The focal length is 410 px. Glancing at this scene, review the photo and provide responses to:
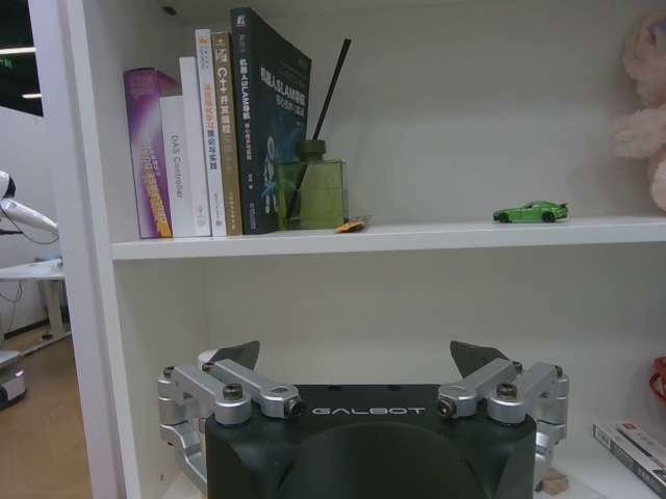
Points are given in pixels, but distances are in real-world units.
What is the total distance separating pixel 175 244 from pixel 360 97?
1.212 feet

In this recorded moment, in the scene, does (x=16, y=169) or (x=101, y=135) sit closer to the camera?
(x=101, y=135)

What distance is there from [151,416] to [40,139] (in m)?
4.41

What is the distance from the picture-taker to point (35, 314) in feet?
12.48

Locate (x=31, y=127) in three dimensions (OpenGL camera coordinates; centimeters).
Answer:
(-285.7, 121.4, -382.7)

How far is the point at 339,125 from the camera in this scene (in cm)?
64.2

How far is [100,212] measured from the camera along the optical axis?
1.464ft

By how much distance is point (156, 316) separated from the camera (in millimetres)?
540

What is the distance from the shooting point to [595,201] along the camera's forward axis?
24.48 inches

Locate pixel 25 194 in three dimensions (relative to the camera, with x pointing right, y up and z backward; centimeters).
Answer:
(-277.6, 54.7, -364.4)

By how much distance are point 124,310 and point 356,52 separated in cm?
49.1

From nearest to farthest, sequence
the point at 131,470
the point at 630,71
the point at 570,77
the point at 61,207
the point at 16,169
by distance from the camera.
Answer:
the point at 131,470 → the point at 630,71 → the point at 570,77 → the point at 61,207 → the point at 16,169

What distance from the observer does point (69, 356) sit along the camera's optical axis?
308.2 cm

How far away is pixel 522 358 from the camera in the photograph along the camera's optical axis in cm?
66.5

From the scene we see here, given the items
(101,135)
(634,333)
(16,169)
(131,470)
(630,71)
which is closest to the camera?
(101,135)

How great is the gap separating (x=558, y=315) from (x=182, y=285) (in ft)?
1.94

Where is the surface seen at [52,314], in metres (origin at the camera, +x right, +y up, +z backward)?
(-2.403, -0.503, -3.459)

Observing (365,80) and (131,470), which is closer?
(131,470)

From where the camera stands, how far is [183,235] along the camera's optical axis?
50.1 centimetres

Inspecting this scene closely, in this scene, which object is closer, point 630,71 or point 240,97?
point 240,97

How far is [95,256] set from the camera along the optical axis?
2.345 ft

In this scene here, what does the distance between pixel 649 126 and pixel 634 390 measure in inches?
16.43

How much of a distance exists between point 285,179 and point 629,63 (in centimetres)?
50.1
